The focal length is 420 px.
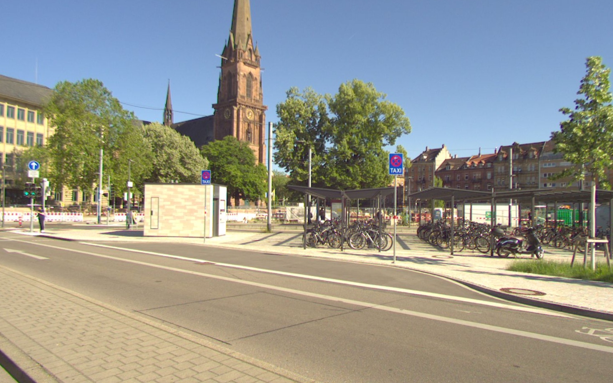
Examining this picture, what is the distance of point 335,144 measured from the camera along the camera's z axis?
6907cm

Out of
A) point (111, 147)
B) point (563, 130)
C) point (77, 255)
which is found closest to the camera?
point (563, 130)

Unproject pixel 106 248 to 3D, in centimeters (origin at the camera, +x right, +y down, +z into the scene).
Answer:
(-833, 229, 1748)

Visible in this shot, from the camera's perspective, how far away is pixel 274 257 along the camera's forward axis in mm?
13698

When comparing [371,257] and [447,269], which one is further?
[371,257]

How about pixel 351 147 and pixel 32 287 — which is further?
pixel 351 147

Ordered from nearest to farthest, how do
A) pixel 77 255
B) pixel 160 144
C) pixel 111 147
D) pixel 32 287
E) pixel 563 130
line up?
1. pixel 32 287
2. pixel 563 130
3. pixel 77 255
4. pixel 111 147
5. pixel 160 144

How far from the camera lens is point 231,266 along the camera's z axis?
1172 cm

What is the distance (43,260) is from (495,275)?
1262cm

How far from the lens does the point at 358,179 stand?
57.0 m

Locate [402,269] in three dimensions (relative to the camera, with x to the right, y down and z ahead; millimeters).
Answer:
(2579, 2030, 11099)

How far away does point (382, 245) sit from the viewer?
16.9 meters

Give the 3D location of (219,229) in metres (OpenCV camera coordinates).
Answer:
(-4.95, 2.11, 23.81)

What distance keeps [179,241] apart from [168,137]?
57196 mm

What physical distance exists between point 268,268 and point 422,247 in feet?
32.8

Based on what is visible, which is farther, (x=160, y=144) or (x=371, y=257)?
(x=160, y=144)

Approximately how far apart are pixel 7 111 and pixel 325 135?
53.8m

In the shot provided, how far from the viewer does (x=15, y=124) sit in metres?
72.7

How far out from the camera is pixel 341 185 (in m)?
64.0

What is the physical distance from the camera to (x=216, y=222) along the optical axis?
23.6 metres

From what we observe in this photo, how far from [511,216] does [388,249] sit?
34671mm

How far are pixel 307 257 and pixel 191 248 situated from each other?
219 inches

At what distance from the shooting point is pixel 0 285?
7.24 meters
